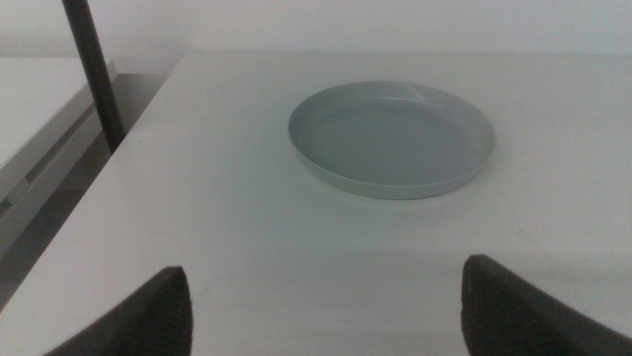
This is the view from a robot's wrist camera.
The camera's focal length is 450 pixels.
what's the side-to-side gap from the fingers to the dark pole
Answer in inches. A rough figure will do. Number only. Count right as positive.
-8
In the direction the gripper is pointing, how far off is the dark pole, in inches? A rough figure will do. Number only.
12
